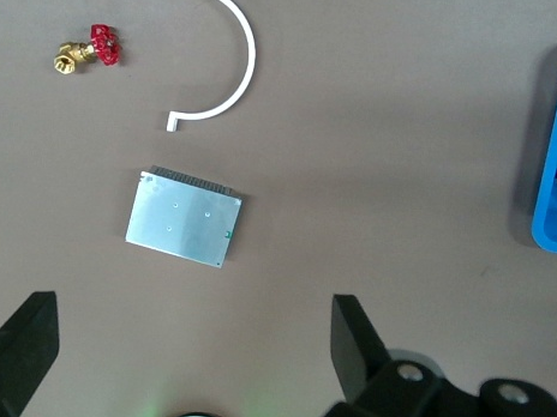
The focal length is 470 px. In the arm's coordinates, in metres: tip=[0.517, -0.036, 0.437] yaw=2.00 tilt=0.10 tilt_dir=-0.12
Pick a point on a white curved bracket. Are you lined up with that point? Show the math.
White curved bracket: pixel (175, 115)
Going straight down, the gripper lands at: (233, 132)
Error right in the picture ≈ -0.071 m
Error up in the picture ≈ 0.026 m
Picture right, in the arm's axes = (cos(yaw), sin(yaw)) = (cos(2.00), sin(2.00)) = (-0.416, 0.909)
Picture up, in the arm's axes = (-sin(yaw), cos(yaw)) = (-0.909, -0.416)
Move = error right × picture right + error up × picture up = -0.071 × (-0.416, 0.909) + 0.026 × (-0.909, -0.416) = (0.006, -0.075) m
Target = tip + move = (0.517, -0.036) + (0.006, -0.075) = (0.523, -0.111) m
Length of the move = √(0.006² + (-0.075)²) = 0.075 m
Lined up (within 0.02 m)? 0.075 ≥ 0.02, so no
